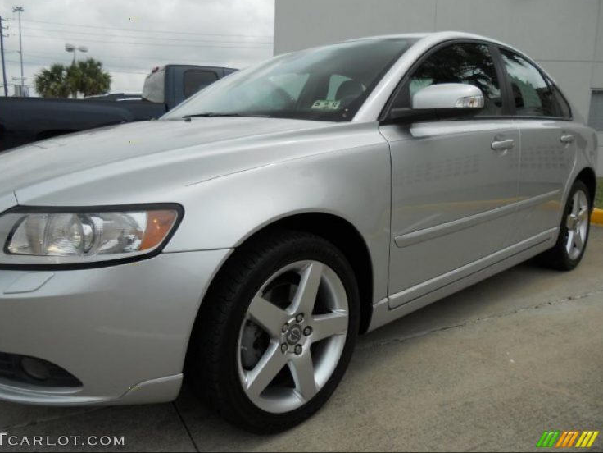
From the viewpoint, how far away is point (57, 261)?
145 cm

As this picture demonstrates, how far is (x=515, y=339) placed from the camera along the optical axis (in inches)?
108

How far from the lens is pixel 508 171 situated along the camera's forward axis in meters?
2.82

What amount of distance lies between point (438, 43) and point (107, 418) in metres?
2.26

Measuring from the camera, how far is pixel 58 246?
1.47m

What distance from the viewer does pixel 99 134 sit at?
2.34 m

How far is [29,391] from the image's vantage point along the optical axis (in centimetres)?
156

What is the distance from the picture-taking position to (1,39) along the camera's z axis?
38439 mm

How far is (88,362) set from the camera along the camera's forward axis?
58.8 inches

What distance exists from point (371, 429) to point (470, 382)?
1.94ft

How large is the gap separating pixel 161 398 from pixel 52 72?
41.9m

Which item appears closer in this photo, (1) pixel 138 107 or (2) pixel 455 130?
(2) pixel 455 130

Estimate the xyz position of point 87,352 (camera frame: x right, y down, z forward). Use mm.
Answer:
(-610, 358, 1478)

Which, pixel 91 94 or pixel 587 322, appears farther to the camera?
pixel 91 94

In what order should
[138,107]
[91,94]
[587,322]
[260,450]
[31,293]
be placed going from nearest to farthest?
[31,293], [260,450], [587,322], [138,107], [91,94]

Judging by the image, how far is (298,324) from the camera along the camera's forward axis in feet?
6.15

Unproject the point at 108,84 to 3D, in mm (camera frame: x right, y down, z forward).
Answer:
(-14435, -10636, 38710)

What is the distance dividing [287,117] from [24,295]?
4.23 ft

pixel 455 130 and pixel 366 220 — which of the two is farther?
pixel 455 130

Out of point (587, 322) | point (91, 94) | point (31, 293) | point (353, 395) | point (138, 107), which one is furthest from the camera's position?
point (91, 94)

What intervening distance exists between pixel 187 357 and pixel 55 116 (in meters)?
4.18

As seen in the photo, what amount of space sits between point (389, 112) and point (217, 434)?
146 centimetres

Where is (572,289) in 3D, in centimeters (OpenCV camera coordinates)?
(183, 42, 356)
